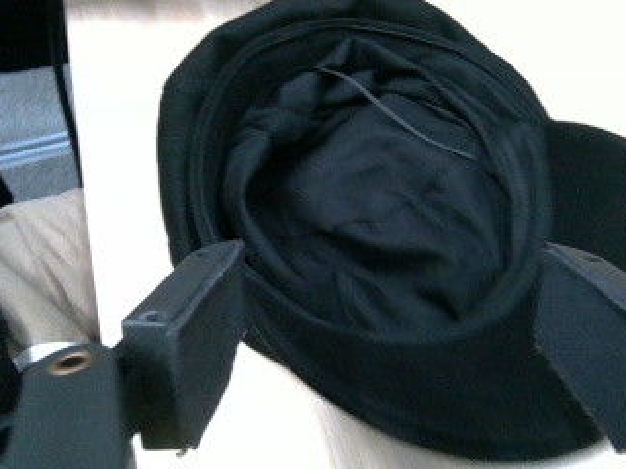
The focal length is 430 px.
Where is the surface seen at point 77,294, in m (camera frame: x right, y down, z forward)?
(-0.184, 0.047, 0.348)

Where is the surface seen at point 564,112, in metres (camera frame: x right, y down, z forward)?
(0.178, -0.087, 0.287)

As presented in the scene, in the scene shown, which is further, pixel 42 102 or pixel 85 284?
pixel 42 102

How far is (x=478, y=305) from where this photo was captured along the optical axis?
188 mm

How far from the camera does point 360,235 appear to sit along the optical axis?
20.7 centimetres

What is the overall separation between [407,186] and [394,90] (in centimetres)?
7.4

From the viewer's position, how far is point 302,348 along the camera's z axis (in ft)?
0.60

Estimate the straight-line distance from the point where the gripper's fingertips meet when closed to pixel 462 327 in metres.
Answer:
0.09

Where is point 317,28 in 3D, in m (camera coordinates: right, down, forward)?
(0.003, -0.125, 0.258)

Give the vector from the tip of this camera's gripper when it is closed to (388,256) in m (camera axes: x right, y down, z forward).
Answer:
(0.018, 0.004, 0.092)

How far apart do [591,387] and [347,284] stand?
0.13 meters

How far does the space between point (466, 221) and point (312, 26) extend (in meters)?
0.15

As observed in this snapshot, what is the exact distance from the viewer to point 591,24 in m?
0.34

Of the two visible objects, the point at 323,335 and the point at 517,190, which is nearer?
the point at 323,335

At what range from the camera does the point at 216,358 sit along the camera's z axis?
8.3 centimetres

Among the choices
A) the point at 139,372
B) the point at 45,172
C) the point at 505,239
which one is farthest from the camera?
the point at 45,172

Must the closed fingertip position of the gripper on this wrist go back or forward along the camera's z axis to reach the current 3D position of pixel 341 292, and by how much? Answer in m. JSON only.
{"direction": "forward", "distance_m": 0.088}

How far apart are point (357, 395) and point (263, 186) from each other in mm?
115

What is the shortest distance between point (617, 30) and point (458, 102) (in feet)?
0.71

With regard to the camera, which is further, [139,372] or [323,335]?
[323,335]

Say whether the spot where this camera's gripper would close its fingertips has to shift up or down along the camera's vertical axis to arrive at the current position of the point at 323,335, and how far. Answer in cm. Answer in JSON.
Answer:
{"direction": "down", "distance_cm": 3.6}

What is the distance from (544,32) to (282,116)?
0.842 feet

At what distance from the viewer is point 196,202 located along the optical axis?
205 mm

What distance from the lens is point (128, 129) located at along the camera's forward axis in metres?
0.30

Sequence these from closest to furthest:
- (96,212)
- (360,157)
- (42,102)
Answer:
(360,157), (96,212), (42,102)

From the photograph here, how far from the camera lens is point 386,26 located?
0.26 metres

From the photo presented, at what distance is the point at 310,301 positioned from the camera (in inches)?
7.58
